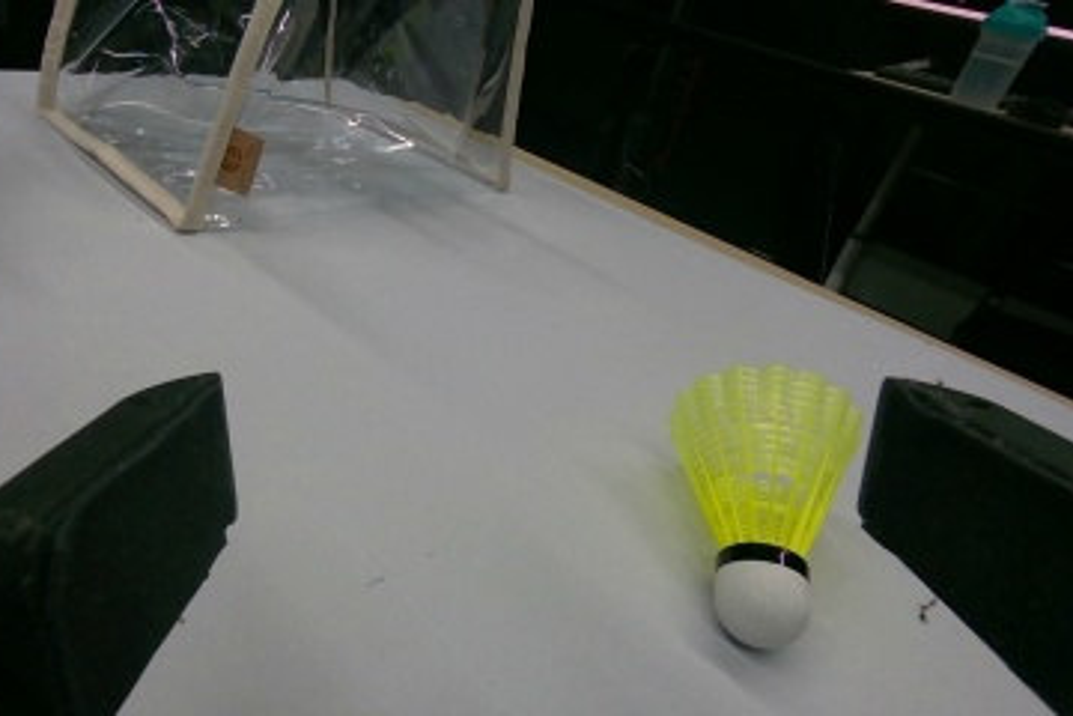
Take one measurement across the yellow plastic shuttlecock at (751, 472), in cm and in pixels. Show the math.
Real size: about 7.8 cm
Opposite edges: (715, 601), (782, 368)
Size in pixels = sqrt((782 - 715)^2 + (601 - 368)^2) = 242 px
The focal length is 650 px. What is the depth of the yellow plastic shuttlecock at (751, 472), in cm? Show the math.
Depth = focal length * real size / size in pixels = 650 * 7.8 / 242 = 21.0 cm
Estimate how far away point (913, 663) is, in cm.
20.0
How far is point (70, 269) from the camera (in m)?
0.286
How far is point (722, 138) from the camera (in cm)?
175.7
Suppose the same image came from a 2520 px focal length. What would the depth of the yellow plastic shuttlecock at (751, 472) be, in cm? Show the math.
Depth = focal length * real size / size in pixels = 2520 * 7.8 / 242 = 81.2 cm
